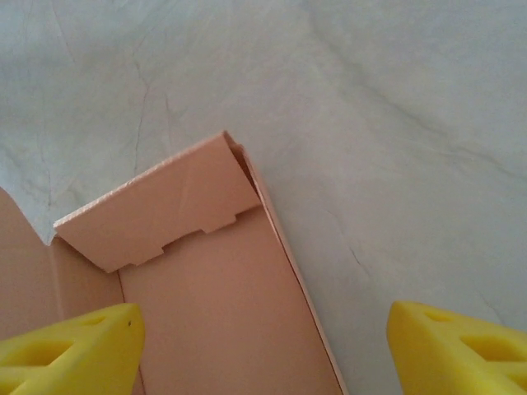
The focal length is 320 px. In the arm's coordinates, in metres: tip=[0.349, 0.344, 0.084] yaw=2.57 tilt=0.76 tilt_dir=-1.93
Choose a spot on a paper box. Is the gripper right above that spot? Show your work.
Paper box: pixel (187, 242)
Going straight down, the gripper lands at: (292, 307)
Gap right in the image: about -0.058 m
Gap up in the image: about 0.035 m
Image right, in the arm's axes = (cos(yaw), sin(yaw)) = (cos(2.57), sin(2.57)) = (-0.841, 0.541)
Image up, in the arm's axes = (-sin(yaw), cos(yaw)) = (-0.541, -0.841)
Move = gap right * image right + gap up * image up = -0.058 * (-0.841, 0.541) + 0.035 * (-0.541, -0.841) = (0.030, -0.061) m
New position = tip + move = (0.349, 0.344) + (0.030, -0.061) = (0.379, 0.283) m
Length of the move = sqrt(0.030^2 + (-0.061)^2) = 0.068 m
Lined up (within 0.02 m)? 0.068 >= 0.02, so no
